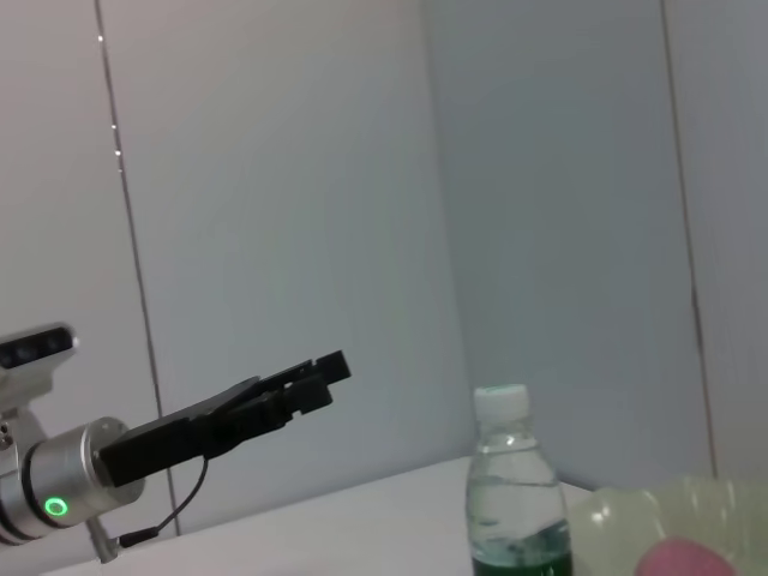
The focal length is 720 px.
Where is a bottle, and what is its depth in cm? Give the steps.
Position in the image: (516, 503)
Endpoints: (467, 487), (555, 478)
Size in the image = sqrt((555 - 467)^2 + (487 - 478)^2) = 88 px
Real size: about 5.2 cm
Distance = focal length * real size / size in the image = 720 * 5.2 / 88 = 42.5 cm
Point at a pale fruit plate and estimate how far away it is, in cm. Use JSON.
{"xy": [617, 525], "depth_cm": 56.6}
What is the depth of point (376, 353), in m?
0.916
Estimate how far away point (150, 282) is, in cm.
79.8
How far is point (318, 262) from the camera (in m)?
0.880
